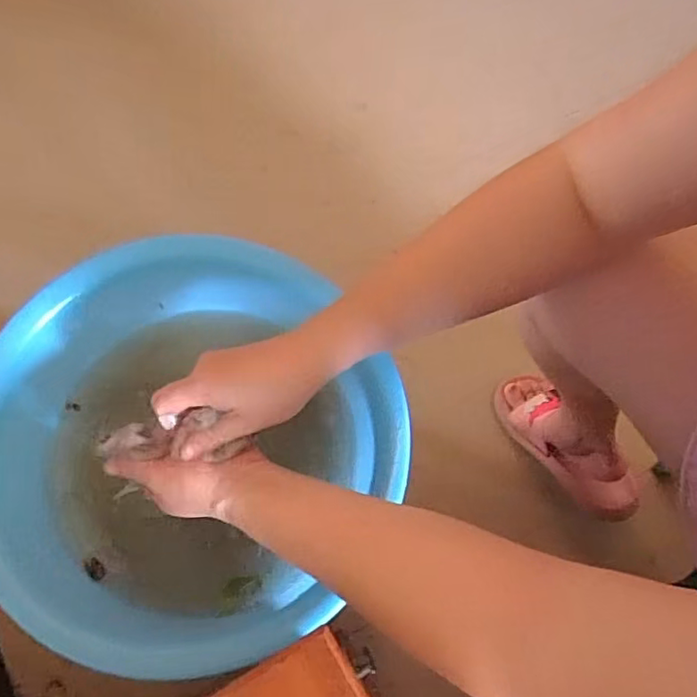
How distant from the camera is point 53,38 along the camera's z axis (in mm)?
1180

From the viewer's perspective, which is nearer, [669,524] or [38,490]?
[38,490]

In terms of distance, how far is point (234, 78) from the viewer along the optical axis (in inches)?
53.45

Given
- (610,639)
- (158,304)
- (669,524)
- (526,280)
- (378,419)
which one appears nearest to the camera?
(610,639)

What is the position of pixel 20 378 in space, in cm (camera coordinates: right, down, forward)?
(-28.3, 2.7, 51.0)

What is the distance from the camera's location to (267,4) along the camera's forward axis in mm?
1363

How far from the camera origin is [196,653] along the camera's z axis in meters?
0.415

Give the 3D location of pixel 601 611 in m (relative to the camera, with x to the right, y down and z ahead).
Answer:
(0.116, 0.121, 0.262)

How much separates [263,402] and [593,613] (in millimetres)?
248

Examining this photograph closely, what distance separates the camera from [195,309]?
0.577 m

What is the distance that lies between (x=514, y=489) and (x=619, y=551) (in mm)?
161

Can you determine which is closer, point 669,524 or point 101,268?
point 101,268

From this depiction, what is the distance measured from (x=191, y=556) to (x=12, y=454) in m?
0.177

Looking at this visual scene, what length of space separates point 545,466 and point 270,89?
1082 mm

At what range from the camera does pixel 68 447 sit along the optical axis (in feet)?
1.763

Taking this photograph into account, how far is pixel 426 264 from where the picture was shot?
40.2cm

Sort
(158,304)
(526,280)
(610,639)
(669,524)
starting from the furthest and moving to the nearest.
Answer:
(669,524), (158,304), (526,280), (610,639)

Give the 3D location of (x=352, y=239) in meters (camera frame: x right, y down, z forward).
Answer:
(0.008, -0.197, 1.117)

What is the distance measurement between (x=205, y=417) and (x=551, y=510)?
0.610 meters

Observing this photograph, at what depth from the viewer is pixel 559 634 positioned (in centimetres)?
25.9

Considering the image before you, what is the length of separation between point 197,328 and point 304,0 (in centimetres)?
103.0

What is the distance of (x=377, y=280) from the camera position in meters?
0.410
